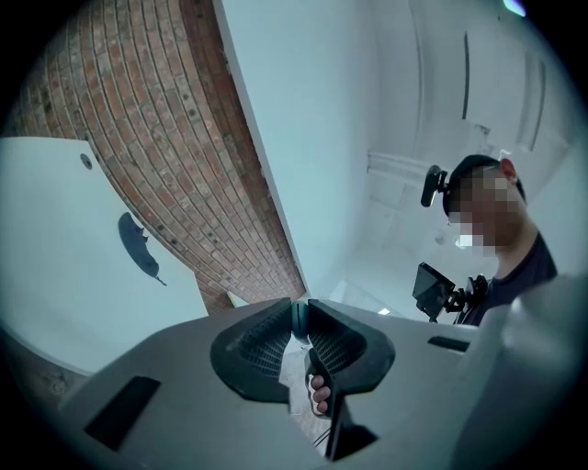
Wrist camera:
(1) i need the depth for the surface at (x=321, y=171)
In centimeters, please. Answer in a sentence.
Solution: From the viewpoint of this photo, the surface at (x=321, y=171) is 97.8 centimetres away.
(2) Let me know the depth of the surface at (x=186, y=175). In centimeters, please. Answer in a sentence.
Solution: The camera is separated from the surface at (x=186, y=175) by 52.3 centimetres.
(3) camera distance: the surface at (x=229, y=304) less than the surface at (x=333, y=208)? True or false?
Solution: True.
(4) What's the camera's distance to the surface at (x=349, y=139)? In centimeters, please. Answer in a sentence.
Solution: The z-distance from the camera to the surface at (x=349, y=139) is 104.7 centimetres.
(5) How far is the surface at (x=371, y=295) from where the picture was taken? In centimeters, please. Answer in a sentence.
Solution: Relative to the camera, the surface at (x=371, y=295) sits at a depth of 205.1 centimetres.
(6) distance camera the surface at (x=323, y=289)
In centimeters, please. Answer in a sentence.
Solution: Looking through the camera, the surface at (x=323, y=289) is about 222.2 centimetres away.
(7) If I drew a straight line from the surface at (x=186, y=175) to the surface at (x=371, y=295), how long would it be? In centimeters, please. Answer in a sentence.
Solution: The direct distance between the surface at (x=186, y=175) and the surface at (x=371, y=295) works out to 268.1 centimetres.
